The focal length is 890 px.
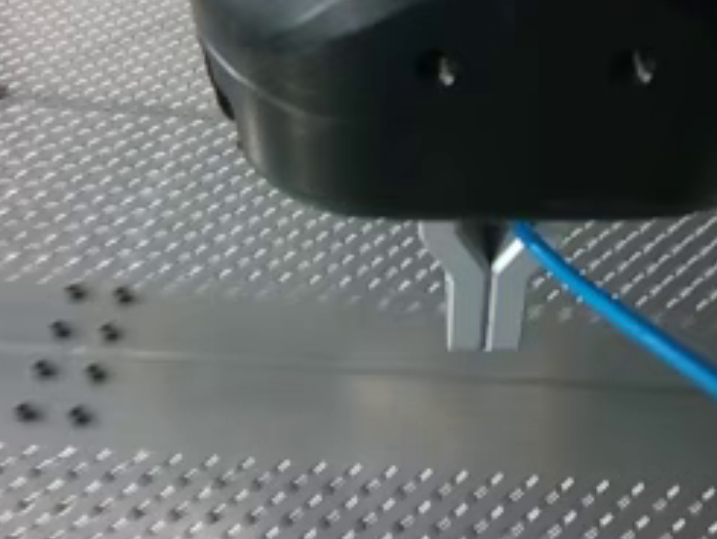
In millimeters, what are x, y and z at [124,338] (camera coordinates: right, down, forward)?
(-144, 43, 560)

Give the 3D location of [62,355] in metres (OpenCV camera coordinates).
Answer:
(-0.177, 0.052, 0.550)

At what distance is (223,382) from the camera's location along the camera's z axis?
53.7 cm

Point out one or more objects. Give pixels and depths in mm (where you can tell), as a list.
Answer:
- blue cable (703, 376)
- desk (229, 522): 476 mm

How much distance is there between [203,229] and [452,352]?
19.7 cm

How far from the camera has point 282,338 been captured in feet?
1.838

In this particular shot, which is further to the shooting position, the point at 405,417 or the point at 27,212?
the point at 27,212

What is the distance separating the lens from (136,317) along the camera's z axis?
571 mm

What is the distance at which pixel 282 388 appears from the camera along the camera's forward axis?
53.5 centimetres

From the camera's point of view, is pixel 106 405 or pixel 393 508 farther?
pixel 106 405

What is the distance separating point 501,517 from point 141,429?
0.209m

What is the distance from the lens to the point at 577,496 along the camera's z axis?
0.487 metres

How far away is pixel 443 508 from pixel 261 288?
0.193 meters

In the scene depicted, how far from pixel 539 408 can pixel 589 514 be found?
0.234ft

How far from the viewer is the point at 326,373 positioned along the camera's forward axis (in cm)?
54.2

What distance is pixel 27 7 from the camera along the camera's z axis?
0.805 meters

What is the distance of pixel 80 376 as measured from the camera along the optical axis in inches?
21.26

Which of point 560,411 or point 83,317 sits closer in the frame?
point 560,411
